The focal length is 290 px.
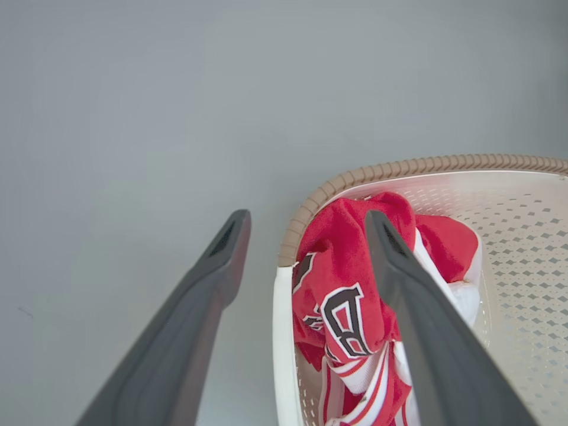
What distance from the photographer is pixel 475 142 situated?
36.5cm

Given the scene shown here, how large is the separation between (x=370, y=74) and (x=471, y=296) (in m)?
0.279

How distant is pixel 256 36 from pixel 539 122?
417 millimetres

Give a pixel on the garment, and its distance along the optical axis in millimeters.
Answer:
(345,284), 156 millimeters

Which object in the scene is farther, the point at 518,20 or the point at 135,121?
the point at 518,20

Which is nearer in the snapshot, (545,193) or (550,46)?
(545,193)

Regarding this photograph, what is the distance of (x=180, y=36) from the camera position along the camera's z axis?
0.319 metres

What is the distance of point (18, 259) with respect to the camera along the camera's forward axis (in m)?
0.266

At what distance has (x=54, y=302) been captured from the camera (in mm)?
267

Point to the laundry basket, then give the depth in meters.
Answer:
(481, 163), 0.199 meters

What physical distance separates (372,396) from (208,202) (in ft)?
0.717

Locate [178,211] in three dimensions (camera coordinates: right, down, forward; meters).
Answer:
(-0.105, -0.002, 0.294)

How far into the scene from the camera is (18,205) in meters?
0.271

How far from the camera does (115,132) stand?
294mm

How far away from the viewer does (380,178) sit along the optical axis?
7.03 inches

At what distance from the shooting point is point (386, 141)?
1.130ft

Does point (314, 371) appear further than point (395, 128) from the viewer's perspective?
No

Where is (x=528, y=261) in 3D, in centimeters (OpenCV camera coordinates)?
(23.6, 4.7, 26.6)

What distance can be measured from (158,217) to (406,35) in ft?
1.270
